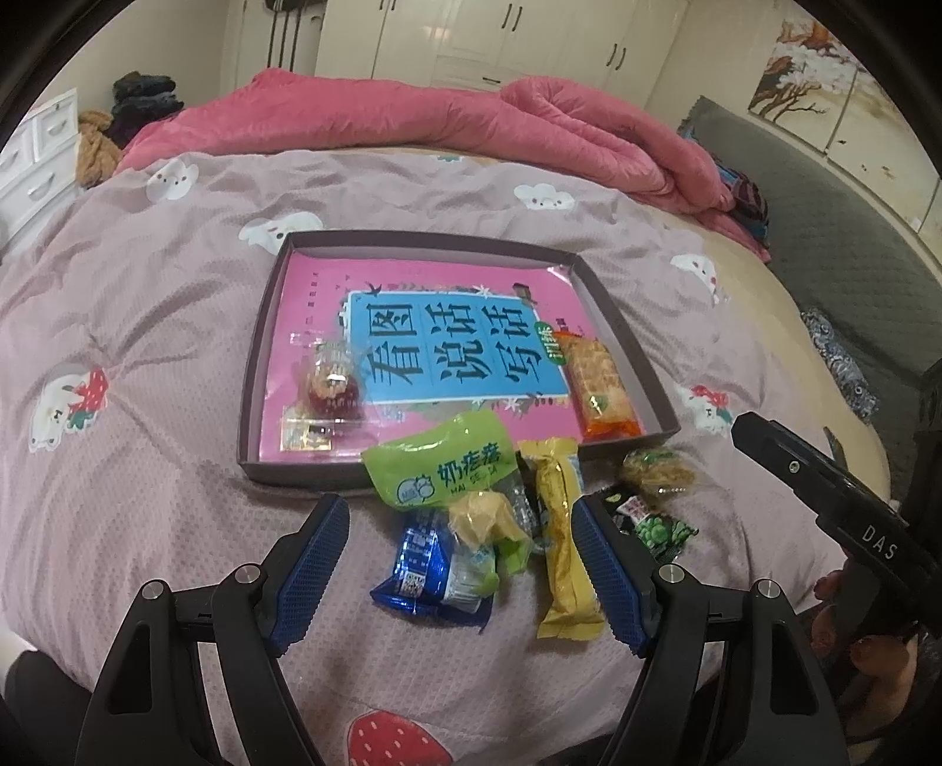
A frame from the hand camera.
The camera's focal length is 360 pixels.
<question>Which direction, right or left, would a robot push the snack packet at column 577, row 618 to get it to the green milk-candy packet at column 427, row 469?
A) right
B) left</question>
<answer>B)</answer>
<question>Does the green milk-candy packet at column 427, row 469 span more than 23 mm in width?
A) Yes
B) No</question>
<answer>A)</answer>
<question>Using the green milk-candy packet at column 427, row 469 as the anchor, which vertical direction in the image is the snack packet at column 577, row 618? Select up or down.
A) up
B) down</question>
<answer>B)</answer>
